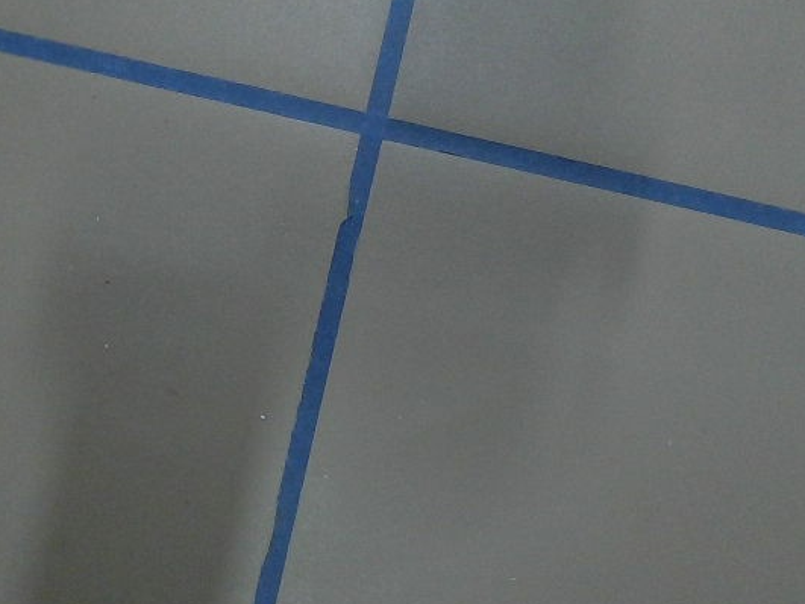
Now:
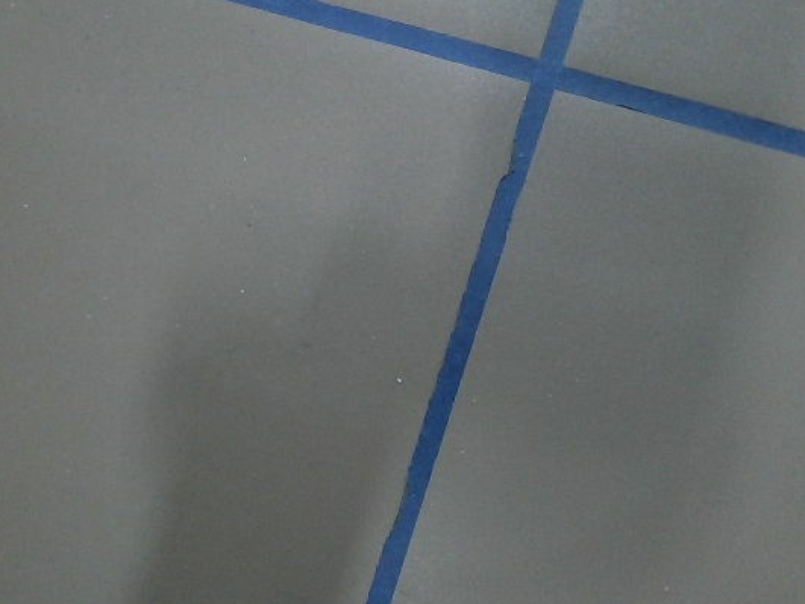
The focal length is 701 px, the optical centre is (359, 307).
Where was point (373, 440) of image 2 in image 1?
[243, 474]
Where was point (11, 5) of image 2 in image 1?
out of view
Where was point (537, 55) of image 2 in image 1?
[364, 108]
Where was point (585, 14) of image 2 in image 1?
[405, 69]
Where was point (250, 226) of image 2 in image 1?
[109, 284]
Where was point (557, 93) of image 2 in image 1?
[384, 143]
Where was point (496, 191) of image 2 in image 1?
[337, 236]
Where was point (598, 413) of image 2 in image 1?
[443, 430]
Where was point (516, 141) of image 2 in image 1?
[351, 189]
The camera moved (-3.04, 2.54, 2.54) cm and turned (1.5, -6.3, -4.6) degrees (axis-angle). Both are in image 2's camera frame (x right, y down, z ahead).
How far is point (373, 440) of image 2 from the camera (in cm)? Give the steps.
Match in image 1: (243, 474)
Lens distortion: small
Corrected for the turn = (243, 474) rotated by (-1.5, 6.3, 4.6) degrees = (307, 484)
Shift in x = 307 - 373 = -66 px
Pixels from centre = 307 - 359 = -52 px
Depth = (focal length * move right - pixels from centre * move ahead) / shift = (701 * (-3.04) - (-52) * 2.54) / (-66) = (-2131.04 - (-132.08)) / (-66) = -1998.96 / (-66) = 30.3 cm
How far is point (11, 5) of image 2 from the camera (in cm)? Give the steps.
Match in image 1: out of view, so can't triangulate
Depth by eye ~ 31.8 cm
